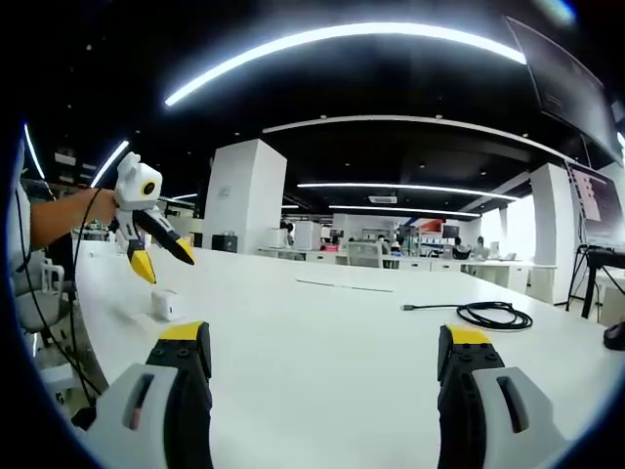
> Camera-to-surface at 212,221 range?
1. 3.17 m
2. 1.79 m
1. 3.17 m
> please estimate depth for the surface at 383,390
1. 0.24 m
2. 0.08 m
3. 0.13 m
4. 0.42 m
3. 0.13 m
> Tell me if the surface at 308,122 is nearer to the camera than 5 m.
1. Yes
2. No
1. Yes
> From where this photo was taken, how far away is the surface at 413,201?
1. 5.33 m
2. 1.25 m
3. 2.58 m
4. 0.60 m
1. 5.33 m
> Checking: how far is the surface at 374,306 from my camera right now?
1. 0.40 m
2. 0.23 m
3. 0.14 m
1. 0.40 m
